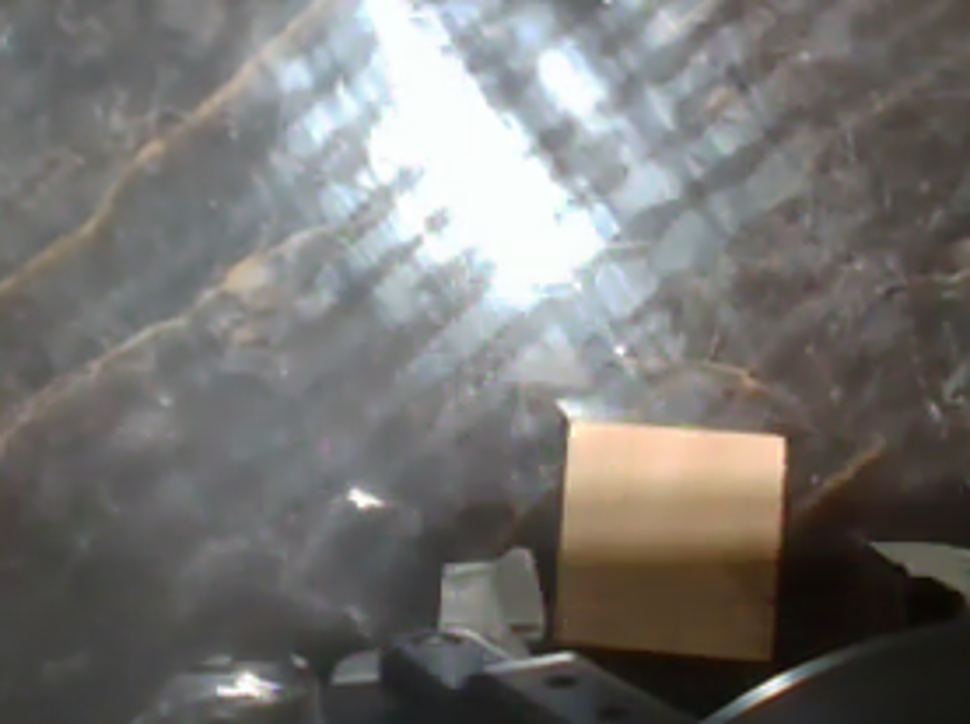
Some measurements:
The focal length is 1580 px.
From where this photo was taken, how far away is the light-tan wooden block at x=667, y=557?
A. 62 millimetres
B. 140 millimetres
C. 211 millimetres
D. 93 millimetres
C.
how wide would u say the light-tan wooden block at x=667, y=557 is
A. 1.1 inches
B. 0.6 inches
A.
